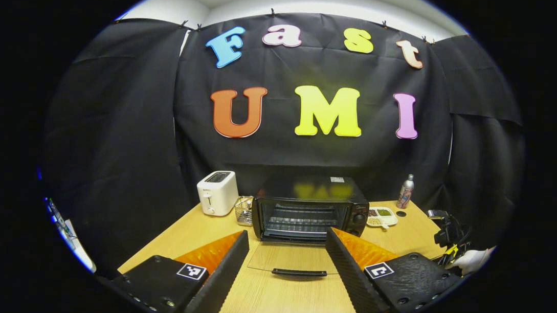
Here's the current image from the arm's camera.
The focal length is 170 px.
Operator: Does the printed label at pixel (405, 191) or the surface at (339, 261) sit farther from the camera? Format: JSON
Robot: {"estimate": "printed label at pixel (405, 191)"}
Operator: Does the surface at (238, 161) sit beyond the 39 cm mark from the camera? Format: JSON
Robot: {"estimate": true}
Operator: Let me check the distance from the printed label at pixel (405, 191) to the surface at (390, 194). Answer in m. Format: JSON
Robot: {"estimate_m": 0.227}
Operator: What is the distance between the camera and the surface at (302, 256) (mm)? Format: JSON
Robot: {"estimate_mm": 389}
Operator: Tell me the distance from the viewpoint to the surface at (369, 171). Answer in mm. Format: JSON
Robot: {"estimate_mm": 742}
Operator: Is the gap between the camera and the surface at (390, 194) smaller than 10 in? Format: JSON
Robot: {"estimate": false}
